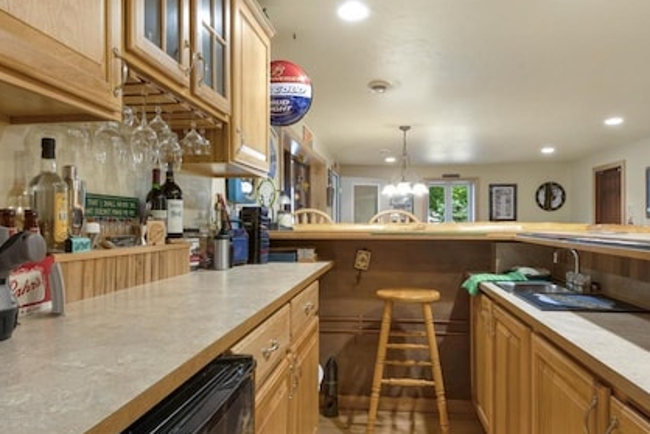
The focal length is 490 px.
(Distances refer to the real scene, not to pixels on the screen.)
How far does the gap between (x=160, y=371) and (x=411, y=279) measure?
245cm

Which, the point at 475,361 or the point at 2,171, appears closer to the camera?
the point at 2,171

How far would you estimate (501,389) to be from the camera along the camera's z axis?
202 centimetres

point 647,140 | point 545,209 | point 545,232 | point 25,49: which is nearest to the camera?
point 25,49

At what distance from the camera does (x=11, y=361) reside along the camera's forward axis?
780 millimetres

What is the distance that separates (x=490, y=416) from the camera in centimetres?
224

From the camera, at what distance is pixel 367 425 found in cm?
250

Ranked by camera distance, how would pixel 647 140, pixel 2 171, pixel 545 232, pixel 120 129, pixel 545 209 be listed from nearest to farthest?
1. pixel 2 171
2. pixel 120 129
3. pixel 545 232
4. pixel 647 140
5. pixel 545 209

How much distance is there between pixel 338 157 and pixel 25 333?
27.3 ft

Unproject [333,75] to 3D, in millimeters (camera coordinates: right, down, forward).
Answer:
(82, -1222, 4371)

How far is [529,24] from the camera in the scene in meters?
3.24

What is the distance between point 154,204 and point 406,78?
3098mm

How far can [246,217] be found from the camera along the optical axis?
8.59ft

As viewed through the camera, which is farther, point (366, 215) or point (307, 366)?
point (366, 215)

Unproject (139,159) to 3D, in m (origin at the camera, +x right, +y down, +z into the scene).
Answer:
(-0.71, -0.21, 1.92)

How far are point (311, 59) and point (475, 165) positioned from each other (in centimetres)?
685

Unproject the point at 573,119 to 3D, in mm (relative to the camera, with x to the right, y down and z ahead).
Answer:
(3048, -1187, 5979)

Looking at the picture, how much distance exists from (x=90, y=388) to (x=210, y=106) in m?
1.42

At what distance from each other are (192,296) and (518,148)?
7692 millimetres

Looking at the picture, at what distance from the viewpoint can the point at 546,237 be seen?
2.15 m

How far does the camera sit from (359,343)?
303 cm

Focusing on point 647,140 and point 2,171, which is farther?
point 647,140

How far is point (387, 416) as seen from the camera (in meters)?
2.85
